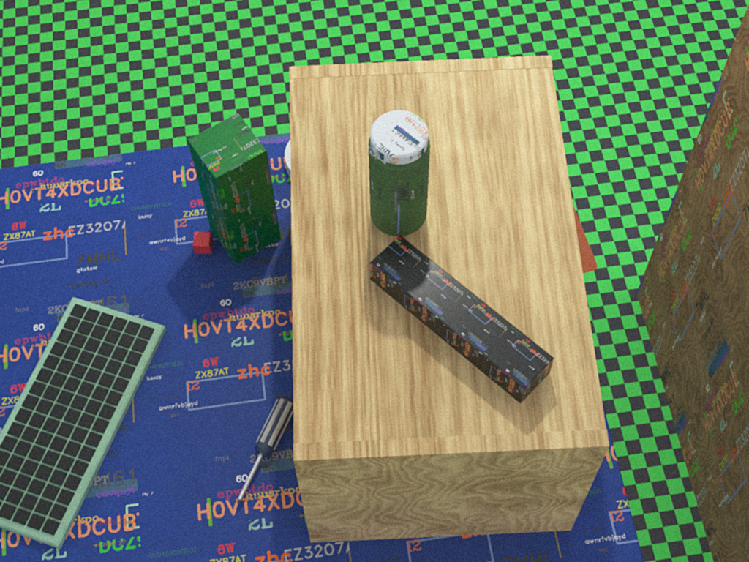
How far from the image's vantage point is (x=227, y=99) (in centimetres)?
251.2

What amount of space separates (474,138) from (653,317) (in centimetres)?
99.8

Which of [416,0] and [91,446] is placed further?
[416,0]

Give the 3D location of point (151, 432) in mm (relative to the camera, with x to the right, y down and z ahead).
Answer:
(-273, 185, 1427)

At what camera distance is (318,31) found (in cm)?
260.1

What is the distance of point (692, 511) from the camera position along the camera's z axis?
2.060 meters

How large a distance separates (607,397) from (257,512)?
0.977 metres

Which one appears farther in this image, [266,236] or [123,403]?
[266,236]

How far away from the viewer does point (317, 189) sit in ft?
4.158

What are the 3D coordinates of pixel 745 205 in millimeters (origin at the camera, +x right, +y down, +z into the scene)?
(529, -108, 1661)

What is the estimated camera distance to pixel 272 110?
8.188ft

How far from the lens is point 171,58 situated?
101.14 inches

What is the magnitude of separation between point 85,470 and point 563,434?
23.35 inches

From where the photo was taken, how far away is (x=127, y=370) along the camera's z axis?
4.751 feet

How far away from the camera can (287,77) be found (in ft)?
8.328

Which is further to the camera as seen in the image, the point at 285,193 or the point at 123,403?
the point at 285,193

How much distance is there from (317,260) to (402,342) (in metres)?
0.131

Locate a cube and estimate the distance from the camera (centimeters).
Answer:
(202, 242), 153.1 centimeters
